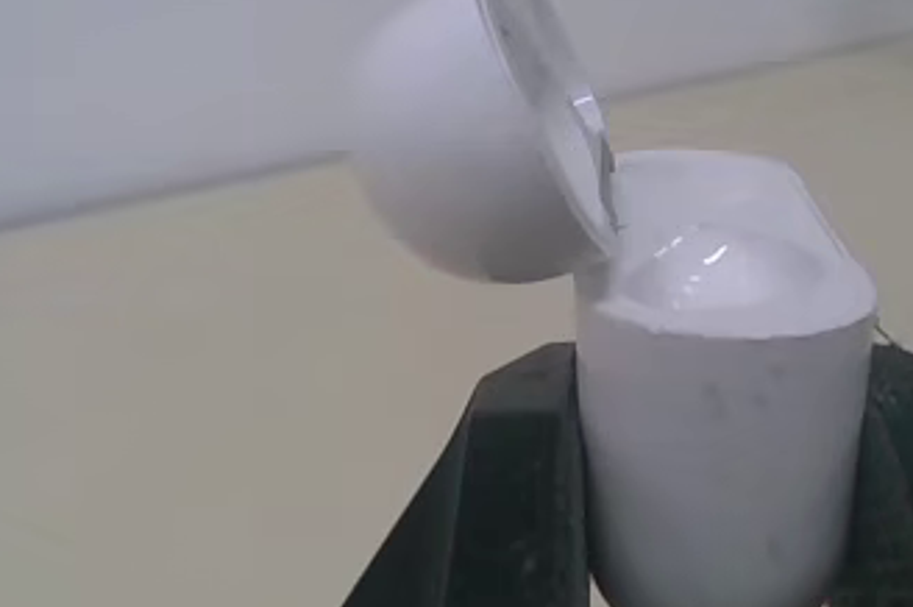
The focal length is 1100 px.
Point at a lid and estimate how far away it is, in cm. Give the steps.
Pixel: (482, 146)
Edge pixels: (414, 2), (541, 277)
Span in pixels = √((541 - 414)² + (277 - 2)²) = 303 px
Actual span ≈ 2.0 cm
Distance from the camera = focal length · actual span / span in pixels = 1100 · 2.0 / 303 = 7.3 cm
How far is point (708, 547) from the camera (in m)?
0.07
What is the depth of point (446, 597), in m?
0.06
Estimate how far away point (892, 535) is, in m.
0.07
